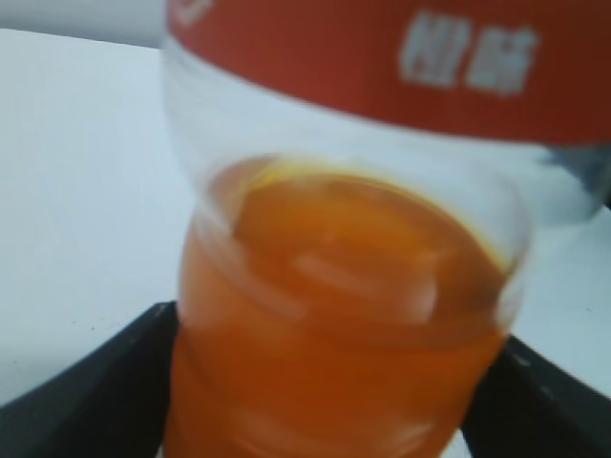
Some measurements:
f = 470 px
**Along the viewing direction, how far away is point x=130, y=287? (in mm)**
187

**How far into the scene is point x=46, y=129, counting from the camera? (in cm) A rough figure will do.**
27

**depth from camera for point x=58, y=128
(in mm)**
274

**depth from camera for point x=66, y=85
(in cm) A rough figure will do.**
31

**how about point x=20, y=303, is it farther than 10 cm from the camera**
yep

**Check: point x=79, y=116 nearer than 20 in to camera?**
yep

